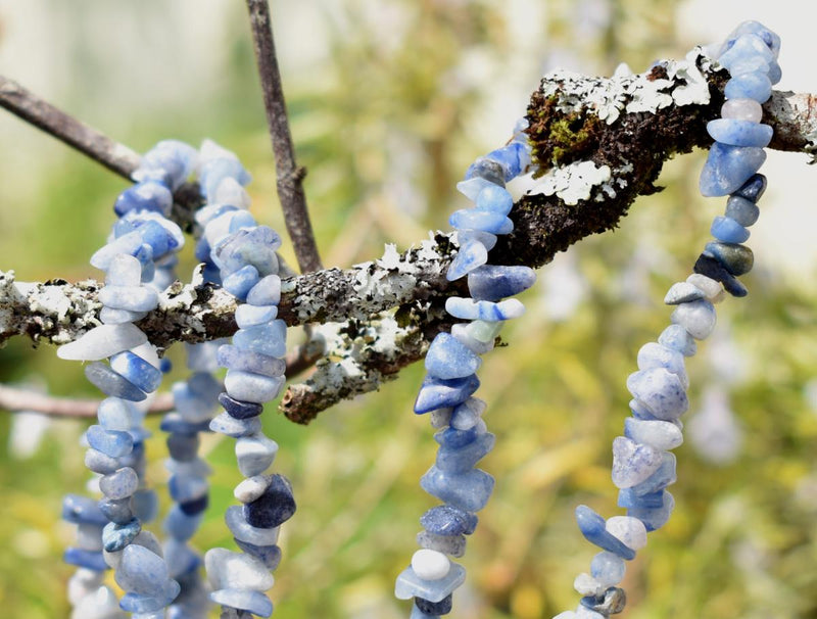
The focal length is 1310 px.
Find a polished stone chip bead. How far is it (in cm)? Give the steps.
Location: (102, 342)
Opposite edges: (57, 354), (142, 332)
Apparent span = √((142 - 57)² + (354 - 332)²) = 88 px
Real span ≈ 1.1 cm
Distance = focal length × real span / apparent span = 1310 × 1.1 / 88 = 16.4 cm
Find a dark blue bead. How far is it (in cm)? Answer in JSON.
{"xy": [448, 521], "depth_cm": 17.2}
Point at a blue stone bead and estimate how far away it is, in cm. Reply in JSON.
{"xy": [460, 487], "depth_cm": 17.2}
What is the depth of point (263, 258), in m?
0.172
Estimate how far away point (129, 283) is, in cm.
17.2
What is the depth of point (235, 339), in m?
0.170
